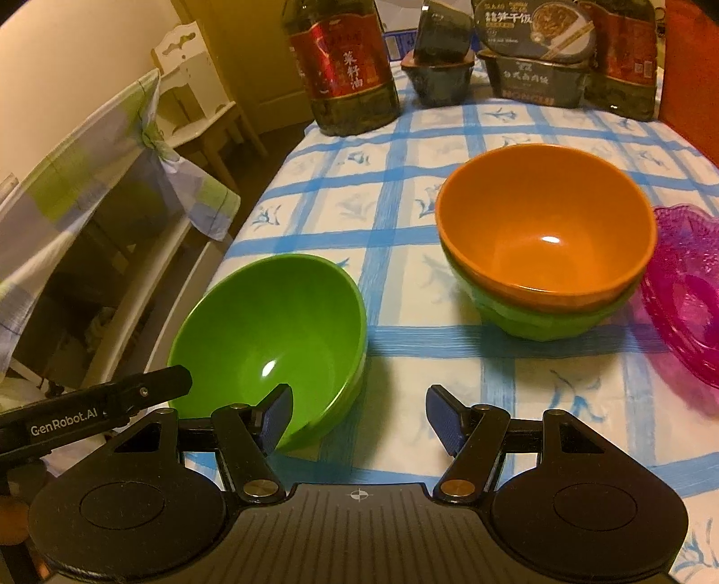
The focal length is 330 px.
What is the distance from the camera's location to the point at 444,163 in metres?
0.392

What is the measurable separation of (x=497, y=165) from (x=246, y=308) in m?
0.230

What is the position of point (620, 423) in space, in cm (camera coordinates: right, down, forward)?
(18.5, 8.0, 17.3)

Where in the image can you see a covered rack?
(90, 179)

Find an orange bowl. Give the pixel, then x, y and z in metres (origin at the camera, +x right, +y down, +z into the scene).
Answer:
(543, 224), at (0.155, -0.072, 0.244)

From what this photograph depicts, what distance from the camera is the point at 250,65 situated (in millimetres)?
1560

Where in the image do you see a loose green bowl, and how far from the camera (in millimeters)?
[274,332], 268 millimeters

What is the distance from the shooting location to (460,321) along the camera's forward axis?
260mm

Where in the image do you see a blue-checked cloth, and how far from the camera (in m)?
(404, 188), 0.382 m

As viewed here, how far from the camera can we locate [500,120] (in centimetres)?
43.2

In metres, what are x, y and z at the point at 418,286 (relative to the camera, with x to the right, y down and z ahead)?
(0.053, -0.021, 0.292)

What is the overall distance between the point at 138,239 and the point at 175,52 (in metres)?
1.071

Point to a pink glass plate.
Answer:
[687, 292]

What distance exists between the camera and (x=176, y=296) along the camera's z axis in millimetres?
766

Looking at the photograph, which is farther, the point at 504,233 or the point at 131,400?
the point at 504,233

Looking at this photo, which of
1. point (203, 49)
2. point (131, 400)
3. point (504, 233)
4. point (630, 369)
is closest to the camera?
point (131, 400)

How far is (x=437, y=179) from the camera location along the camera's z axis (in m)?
0.375

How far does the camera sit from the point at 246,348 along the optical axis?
0.868 ft

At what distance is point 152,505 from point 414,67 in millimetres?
618

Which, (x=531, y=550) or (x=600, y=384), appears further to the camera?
(x=600, y=384)

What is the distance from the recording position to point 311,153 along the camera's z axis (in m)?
0.509

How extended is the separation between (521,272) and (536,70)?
0.425m
